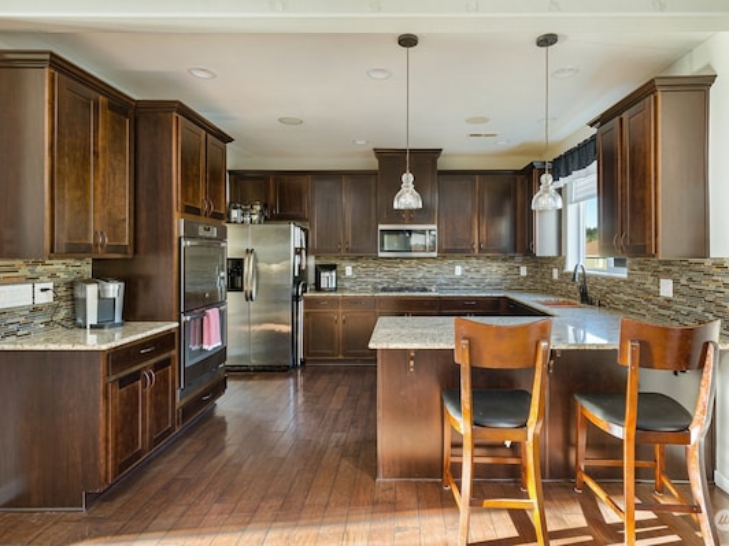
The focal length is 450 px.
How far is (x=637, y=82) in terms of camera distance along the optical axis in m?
3.16

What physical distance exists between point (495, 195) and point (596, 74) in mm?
2349

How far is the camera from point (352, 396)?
4.09 m

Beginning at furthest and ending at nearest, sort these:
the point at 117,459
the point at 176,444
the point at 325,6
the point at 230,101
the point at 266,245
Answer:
the point at 266,245 → the point at 230,101 → the point at 176,444 → the point at 117,459 → the point at 325,6

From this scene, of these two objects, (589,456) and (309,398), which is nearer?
(589,456)

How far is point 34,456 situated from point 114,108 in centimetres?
200

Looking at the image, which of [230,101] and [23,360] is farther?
[230,101]

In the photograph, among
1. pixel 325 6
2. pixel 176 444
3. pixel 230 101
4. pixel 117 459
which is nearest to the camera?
pixel 325 6

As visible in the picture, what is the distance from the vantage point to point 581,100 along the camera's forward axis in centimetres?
355

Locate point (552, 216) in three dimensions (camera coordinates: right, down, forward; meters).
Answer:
(2.06, -0.61, 4.84)

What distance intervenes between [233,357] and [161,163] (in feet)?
8.32

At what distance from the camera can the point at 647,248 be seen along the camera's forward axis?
2.53m

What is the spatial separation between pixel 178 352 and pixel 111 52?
1947 mm

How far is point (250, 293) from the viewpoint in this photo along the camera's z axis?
4.89 metres

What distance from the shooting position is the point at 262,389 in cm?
435

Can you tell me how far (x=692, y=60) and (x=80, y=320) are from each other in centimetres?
399

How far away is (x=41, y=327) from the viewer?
266 cm

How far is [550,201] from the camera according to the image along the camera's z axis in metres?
2.80

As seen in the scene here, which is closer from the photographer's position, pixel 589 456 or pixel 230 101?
pixel 589 456

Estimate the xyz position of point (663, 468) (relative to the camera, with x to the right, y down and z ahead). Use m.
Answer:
(1.56, 1.02, 2.28)

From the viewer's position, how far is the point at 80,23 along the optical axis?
84.8 inches

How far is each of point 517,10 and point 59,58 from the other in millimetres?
2265

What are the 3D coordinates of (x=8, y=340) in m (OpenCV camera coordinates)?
(-1.82, 0.34, 2.39)
